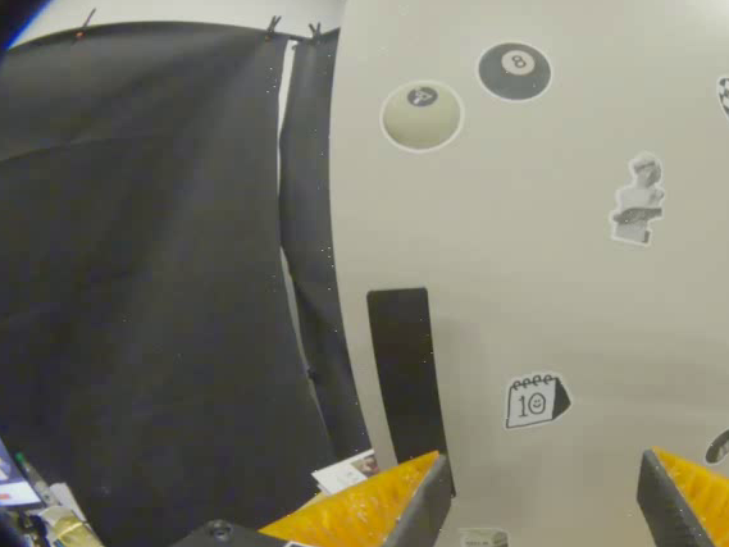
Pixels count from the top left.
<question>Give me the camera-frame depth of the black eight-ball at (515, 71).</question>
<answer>The black eight-ball at (515, 71) appears at a camera distance of 0.214m.</answer>
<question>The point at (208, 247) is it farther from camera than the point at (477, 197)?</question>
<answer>Yes</answer>
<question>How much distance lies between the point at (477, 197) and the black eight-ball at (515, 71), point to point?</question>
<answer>The 3D distance between the point at (477, 197) and the black eight-ball at (515, 71) comes to 0.097m.</answer>
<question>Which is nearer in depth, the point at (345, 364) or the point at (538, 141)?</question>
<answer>In this photo, of the point at (345, 364) and the point at (538, 141), the one closer to the camera is the point at (538, 141).</answer>
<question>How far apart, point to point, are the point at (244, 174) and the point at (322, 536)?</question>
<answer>The straight-line distance between the point at (244, 174) and the point at (322, 536) is 1.084m.</answer>
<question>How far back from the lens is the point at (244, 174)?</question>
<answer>The point at (244, 174) appears at a camera distance of 1.059m.</answer>
